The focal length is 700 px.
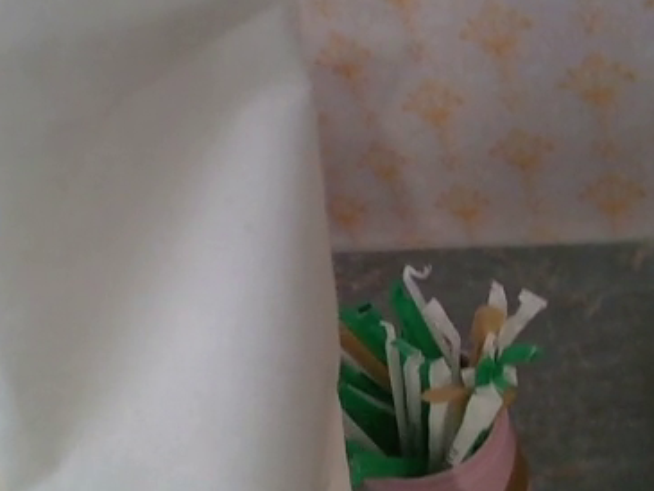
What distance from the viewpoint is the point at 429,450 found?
0.442m

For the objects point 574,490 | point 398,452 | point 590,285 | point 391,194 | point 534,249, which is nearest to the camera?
point 398,452

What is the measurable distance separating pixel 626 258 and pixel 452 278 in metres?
0.163

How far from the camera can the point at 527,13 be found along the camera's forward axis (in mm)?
584

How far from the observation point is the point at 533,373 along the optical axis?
0.612 meters

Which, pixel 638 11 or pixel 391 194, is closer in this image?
pixel 638 11

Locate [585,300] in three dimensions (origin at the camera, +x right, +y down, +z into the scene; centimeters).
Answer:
(23.4, 5.1, 64.9)

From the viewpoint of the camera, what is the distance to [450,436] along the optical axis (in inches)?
15.99

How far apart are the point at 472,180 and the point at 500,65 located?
133 mm

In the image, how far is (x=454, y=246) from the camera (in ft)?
2.521

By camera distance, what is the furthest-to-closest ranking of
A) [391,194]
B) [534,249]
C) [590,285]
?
1. [391,194]
2. [534,249]
3. [590,285]

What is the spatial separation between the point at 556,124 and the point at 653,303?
0.178 meters

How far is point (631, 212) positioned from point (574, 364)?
174 millimetres

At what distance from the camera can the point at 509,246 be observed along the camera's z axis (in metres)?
0.731

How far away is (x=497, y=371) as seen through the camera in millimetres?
372

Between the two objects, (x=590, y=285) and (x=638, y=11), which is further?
(x=590, y=285)

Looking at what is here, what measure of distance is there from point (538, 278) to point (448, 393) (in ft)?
1.134

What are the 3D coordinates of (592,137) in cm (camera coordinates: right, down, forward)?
(23.5, -9.5, 64.4)

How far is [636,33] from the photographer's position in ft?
1.863

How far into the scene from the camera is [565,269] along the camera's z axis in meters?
0.682

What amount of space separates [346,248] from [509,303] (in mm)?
226

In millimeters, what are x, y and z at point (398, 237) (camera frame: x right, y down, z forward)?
(81, -8, 816)
